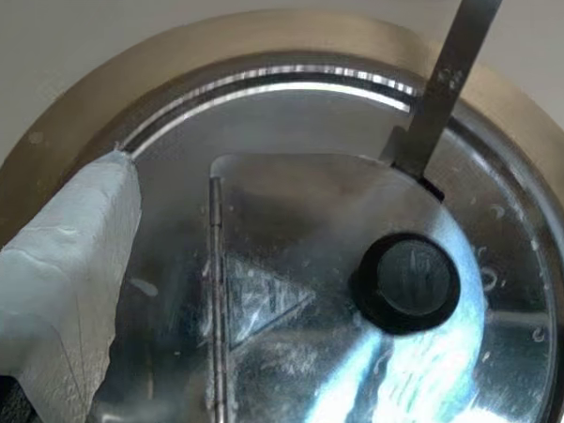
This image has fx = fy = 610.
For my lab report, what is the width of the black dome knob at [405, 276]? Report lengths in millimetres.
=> 43 mm
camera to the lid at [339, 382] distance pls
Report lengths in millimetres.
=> 244 mm
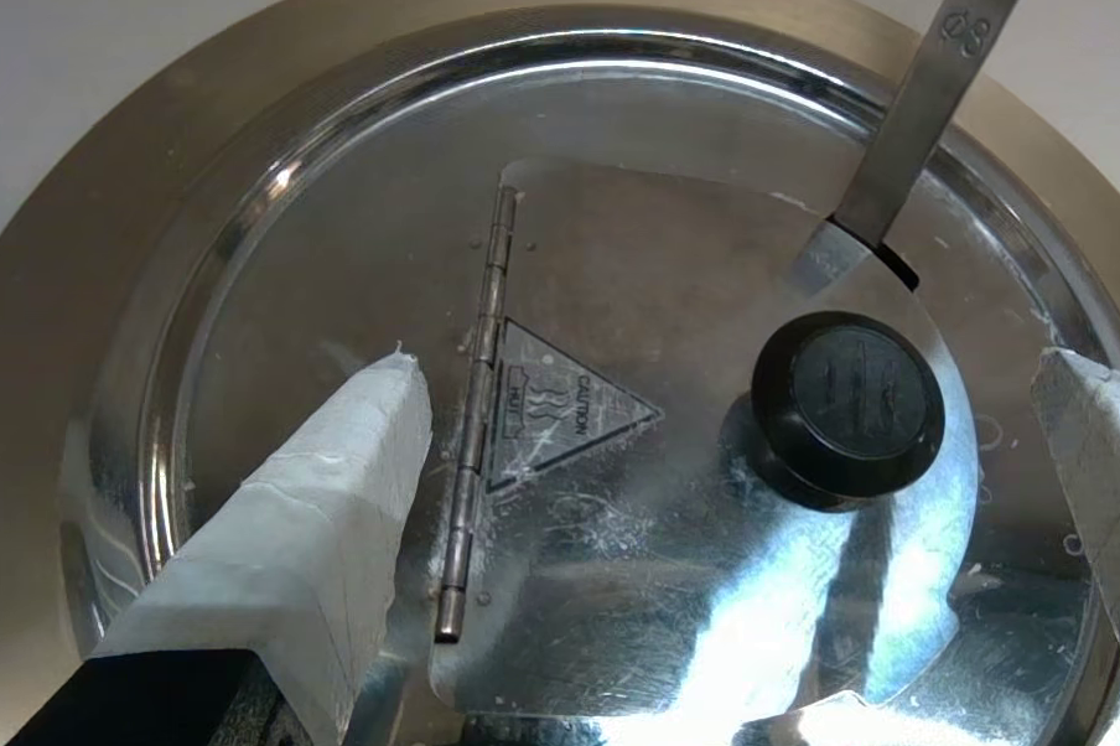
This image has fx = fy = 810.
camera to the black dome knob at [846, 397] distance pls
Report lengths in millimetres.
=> 174 mm
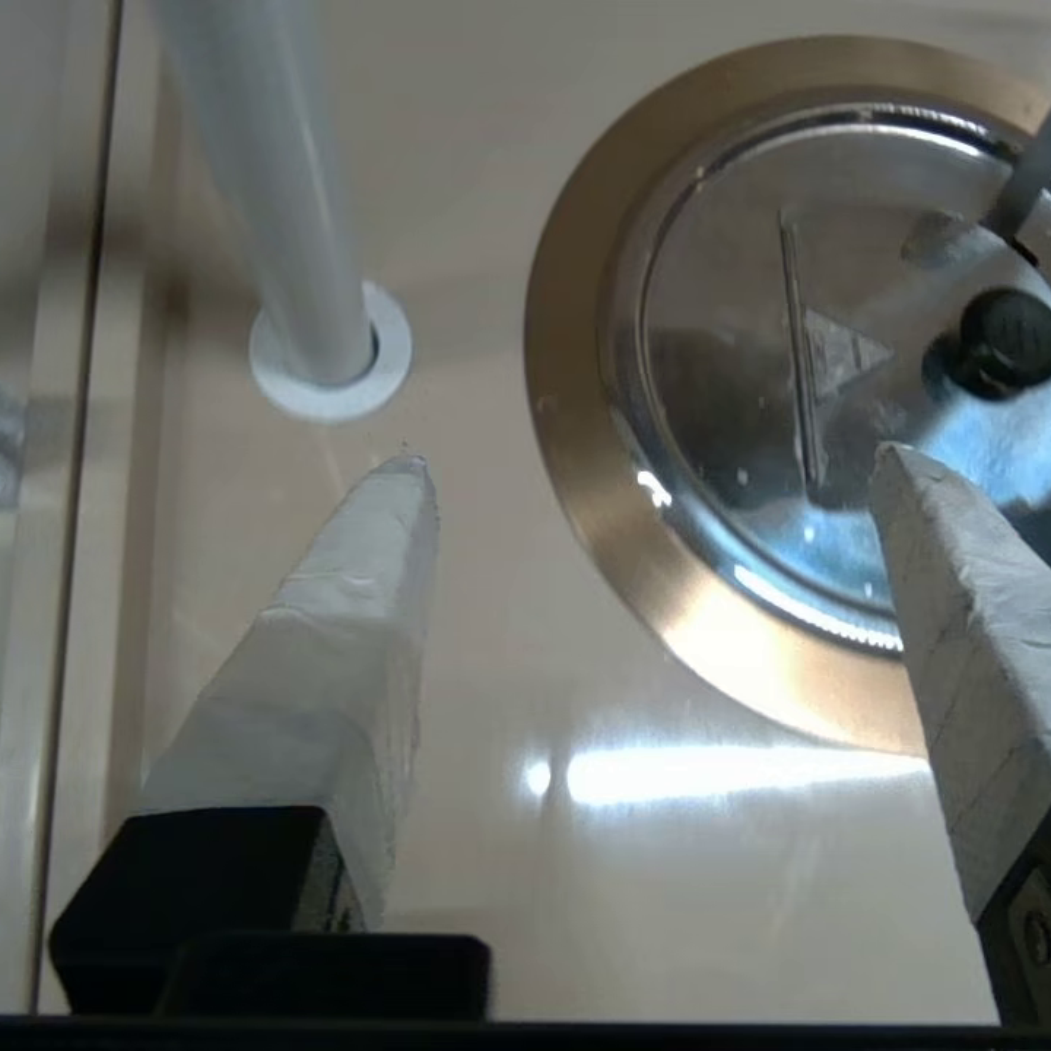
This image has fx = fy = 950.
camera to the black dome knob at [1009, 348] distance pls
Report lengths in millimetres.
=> 357 mm
